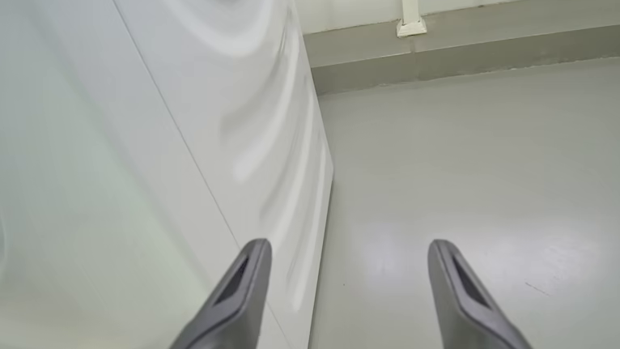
How far does the camera sit from the spot at 73,193? Roughly is fine.
approx. 23 centimeters
Distance of the spot at 218,2 from the lens? Roughly is fine.
approx. 35 centimeters
Distance between the spot at 595,306 and the spot at 238,100 please
Roughly is fine.
approx. 48 centimeters
Depth of the spot at 595,306 from the viewer? Roughly is fine.
approx. 45 centimeters
In this picture, how far from the camera is the spot at 425,293? Roughly is fine.
approx. 53 centimeters
